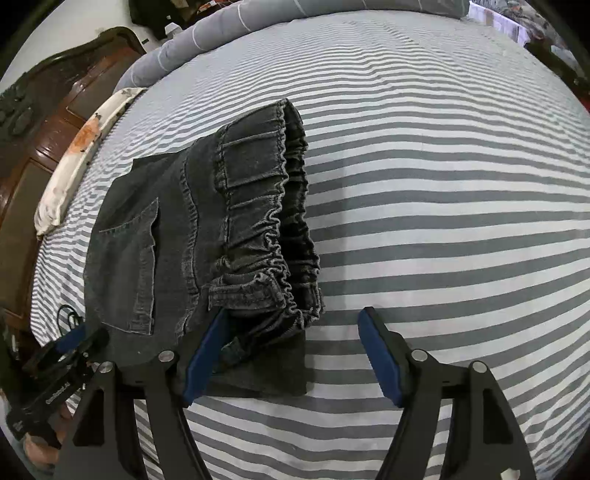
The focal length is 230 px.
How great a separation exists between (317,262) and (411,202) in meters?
0.074

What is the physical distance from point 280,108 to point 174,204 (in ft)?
0.362

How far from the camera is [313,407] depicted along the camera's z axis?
106 mm

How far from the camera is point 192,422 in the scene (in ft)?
0.394

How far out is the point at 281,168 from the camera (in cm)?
11.5

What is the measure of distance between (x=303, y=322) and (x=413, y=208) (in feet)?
0.317

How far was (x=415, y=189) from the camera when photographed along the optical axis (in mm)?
132

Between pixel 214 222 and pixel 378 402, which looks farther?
pixel 214 222

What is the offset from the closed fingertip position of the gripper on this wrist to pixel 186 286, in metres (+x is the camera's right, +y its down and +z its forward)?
(-0.076, -0.011, 0.016)

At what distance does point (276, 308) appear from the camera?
102mm

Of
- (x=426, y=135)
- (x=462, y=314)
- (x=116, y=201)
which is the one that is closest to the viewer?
(x=462, y=314)

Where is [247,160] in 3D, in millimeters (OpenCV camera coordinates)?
(-27, -52, 123)

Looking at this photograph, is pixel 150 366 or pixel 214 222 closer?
pixel 150 366

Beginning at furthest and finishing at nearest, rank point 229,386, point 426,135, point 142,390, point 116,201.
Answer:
point 116,201, point 426,135, point 229,386, point 142,390

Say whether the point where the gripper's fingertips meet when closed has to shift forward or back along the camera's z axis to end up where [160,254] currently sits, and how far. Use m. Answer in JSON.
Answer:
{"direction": "forward", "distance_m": 0.033}

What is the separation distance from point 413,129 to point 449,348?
16.3cm

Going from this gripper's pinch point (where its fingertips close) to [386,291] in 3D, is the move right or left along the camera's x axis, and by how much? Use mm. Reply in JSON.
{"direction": "right", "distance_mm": 50}

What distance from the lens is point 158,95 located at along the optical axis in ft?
1.457

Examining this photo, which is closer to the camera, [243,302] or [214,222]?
[243,302]

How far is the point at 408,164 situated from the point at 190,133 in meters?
0.262

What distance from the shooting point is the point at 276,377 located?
11.3 cm

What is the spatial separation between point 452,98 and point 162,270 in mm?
318

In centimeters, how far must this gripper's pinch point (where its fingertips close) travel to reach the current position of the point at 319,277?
2.5

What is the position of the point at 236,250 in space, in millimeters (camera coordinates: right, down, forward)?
(-30, 0, 117)

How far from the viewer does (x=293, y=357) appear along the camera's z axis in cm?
11.4

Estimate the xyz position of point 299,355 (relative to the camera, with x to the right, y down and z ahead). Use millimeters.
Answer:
(3, 56, 113)

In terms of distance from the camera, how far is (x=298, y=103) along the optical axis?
0.671 ft
